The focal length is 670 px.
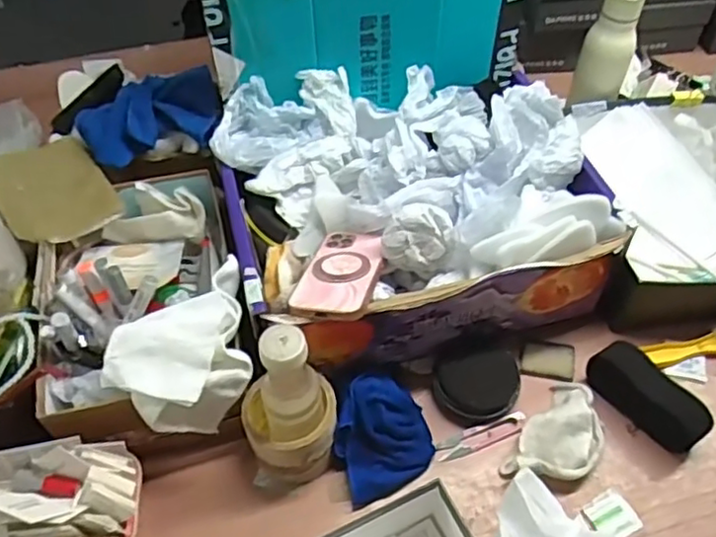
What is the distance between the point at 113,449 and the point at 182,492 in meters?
0.093

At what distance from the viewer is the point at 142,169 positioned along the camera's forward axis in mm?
826

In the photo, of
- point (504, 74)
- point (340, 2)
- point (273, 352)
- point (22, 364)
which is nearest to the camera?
point (273, 352)

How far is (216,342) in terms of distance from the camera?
0.610 m

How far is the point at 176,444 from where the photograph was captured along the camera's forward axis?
668 millimetres

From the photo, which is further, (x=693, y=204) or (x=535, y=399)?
(x=693, y=204)

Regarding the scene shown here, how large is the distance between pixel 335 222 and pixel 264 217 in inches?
3.06

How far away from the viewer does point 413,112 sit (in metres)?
0.712

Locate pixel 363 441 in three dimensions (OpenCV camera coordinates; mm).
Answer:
(6, 170, 656)

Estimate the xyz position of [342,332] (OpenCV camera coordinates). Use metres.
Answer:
(-0.016, 0.064, 0.670)

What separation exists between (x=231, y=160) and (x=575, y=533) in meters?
0.503

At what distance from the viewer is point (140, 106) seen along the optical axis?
79.2 centimetres

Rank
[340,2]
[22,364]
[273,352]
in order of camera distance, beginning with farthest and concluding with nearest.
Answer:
1. [340,2]
2. [22,364]
3. [273,352]

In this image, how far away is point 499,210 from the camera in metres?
0.661

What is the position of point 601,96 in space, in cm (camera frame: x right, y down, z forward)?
(33.5, -23.7, 90.7)

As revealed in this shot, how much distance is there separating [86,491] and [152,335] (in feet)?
0.473

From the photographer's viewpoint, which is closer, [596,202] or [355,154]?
[596,202]

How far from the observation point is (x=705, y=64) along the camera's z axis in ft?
3.661

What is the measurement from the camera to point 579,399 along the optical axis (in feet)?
2.228

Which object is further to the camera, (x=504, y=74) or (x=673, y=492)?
(x=504, y=74)

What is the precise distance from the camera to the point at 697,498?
650 mm

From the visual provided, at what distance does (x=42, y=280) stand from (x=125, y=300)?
0.112 meters

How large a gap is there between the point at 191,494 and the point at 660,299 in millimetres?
582
